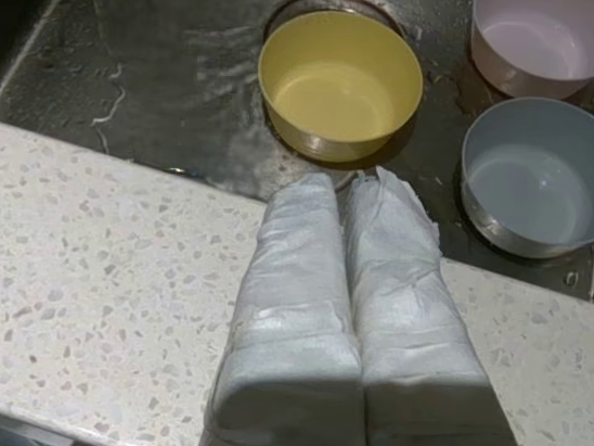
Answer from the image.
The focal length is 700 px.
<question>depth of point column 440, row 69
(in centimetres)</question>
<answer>I'd estimate 59.5 cm.</answer>
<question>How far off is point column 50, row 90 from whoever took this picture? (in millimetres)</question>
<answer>550 mm from the camera.</answer>
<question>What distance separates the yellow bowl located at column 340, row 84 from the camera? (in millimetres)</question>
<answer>563 mm.</answer>
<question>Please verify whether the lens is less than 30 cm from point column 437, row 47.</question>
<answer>no</answer>
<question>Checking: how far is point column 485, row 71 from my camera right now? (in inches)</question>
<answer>The camera is 23.0 in from point column 485, row 71.</answer>
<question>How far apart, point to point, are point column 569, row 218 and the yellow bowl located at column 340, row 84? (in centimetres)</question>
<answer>That's roughly 20.1 cm.</answer>
